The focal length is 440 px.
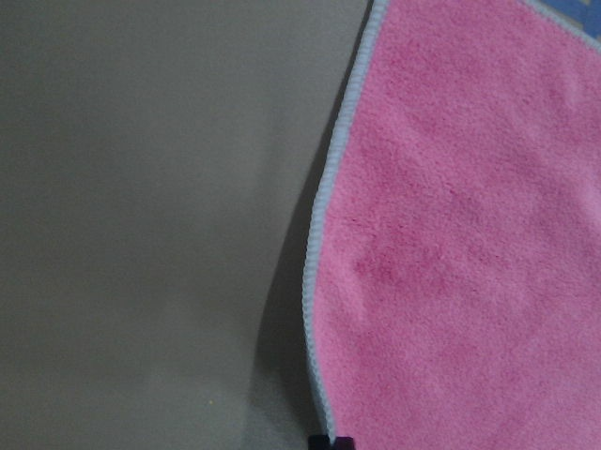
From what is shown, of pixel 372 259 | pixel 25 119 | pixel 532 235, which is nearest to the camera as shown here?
pixel 25 119

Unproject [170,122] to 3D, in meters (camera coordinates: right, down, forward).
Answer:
(-0.049, -0.039, 0.163)

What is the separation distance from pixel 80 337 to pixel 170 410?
0.044 m

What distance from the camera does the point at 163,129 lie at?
0.163 metres

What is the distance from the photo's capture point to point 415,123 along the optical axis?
7.44 inches

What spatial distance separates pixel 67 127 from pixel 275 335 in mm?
111

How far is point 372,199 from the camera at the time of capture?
18.5 cm

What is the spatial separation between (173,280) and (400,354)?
10.0cm

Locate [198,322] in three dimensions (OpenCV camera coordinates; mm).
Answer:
(-40, 38, 170)

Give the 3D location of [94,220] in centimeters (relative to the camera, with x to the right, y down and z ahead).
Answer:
(-7.5, -0.2, 15.8)

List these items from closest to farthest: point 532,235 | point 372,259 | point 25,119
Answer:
point 25,119 < point 372,259 < point 532,235

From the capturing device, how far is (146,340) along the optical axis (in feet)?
0.543

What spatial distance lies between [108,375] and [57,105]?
0.327 feet

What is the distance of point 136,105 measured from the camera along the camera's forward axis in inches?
6.29

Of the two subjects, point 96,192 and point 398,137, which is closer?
point 96,192

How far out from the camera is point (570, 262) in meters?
0.217

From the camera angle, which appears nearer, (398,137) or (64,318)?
(64,318)

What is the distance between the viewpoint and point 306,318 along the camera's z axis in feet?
0.578

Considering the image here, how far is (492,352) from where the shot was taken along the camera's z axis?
0.676ft

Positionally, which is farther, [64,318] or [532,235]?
[532,235]

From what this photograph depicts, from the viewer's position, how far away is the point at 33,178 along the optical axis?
0.497ft

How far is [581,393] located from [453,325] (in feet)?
0.300

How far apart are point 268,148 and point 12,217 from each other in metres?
0.094
